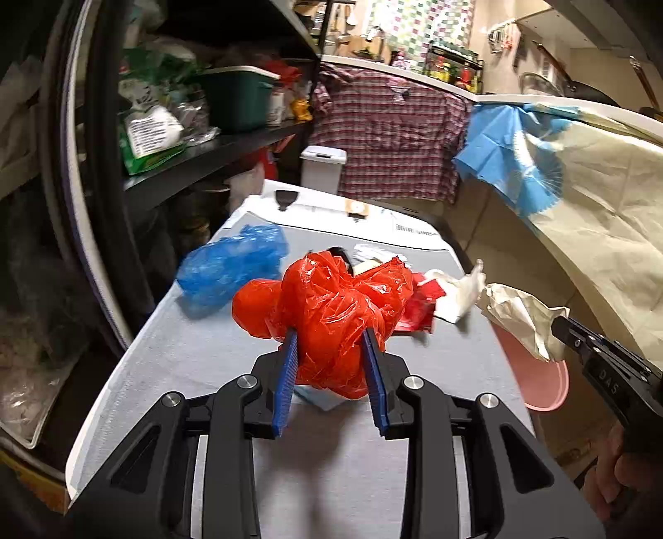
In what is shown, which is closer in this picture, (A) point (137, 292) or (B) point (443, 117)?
(A) point (137, 292)

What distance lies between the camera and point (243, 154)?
48.9 centimetres

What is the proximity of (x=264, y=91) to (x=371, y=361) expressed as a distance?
696 millimetres

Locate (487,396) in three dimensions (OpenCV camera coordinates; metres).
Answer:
(0.048, 0.039, 0.062)

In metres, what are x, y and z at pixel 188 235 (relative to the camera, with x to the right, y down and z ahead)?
(-0.325, -0.078, 0.511)

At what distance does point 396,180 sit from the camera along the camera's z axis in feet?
4.100

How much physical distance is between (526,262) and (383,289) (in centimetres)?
76.0

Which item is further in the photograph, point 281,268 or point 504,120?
point 504,120

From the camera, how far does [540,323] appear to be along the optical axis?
16.3 cm

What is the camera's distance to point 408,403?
69 millimetres

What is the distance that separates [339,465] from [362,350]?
152mm

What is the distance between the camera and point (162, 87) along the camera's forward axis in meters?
0.257

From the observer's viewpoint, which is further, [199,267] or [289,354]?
[199,267]

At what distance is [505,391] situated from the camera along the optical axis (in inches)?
9.42

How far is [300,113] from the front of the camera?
1.055 m

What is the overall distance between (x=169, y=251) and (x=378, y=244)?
1.469 feet

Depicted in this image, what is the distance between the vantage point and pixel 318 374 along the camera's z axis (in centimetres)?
11.0

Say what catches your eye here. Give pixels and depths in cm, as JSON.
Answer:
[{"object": "paper", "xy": [517, 311], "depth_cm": 16.7}, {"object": "blue plastic bag", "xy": [232, 265], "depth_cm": 28.1}, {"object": "crumpled red plastic bag", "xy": [335, 307], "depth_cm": 10.9}, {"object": "grey table", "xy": [186, 356], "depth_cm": 22.8}]
